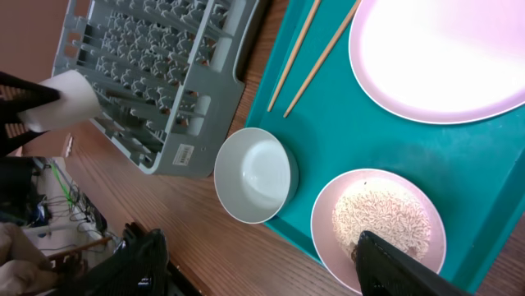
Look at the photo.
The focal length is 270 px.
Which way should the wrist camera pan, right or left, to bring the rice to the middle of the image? right
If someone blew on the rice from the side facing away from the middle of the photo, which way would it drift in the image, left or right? left
